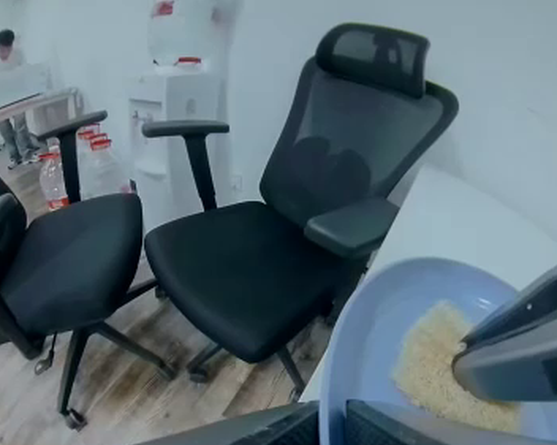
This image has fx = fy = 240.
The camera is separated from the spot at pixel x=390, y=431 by 56 millimeters.
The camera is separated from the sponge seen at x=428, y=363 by 98 millimeters.
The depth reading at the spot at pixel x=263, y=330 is 465 millimeters.
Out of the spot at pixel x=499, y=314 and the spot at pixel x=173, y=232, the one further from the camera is the spot at pixel x=173, y=232.
